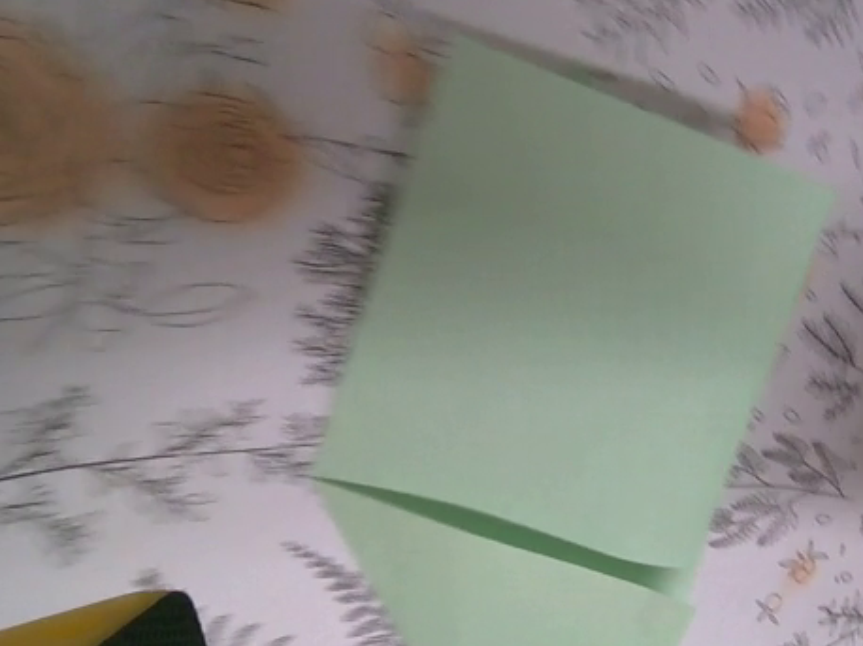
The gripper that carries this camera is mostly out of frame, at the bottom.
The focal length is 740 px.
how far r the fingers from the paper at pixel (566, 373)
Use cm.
9.4 centimetres
